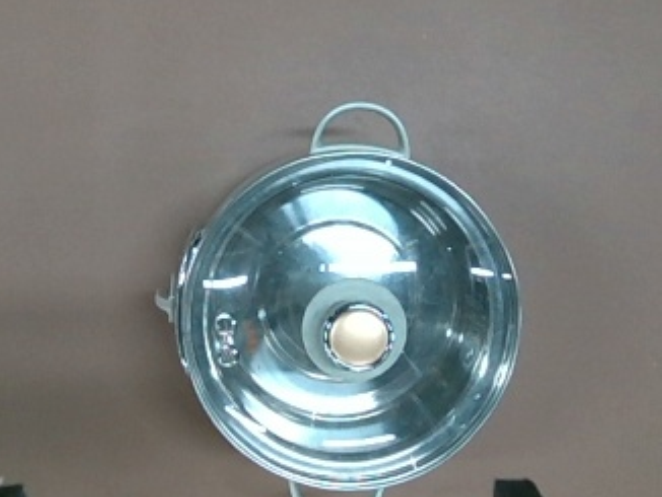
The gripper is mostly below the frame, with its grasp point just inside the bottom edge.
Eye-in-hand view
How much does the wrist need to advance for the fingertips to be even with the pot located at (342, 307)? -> 34.5 cm.
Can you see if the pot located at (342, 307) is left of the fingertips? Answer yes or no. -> No.
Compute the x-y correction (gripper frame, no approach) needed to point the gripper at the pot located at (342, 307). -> Right: 3.3 cm and down: 4.4 cm.
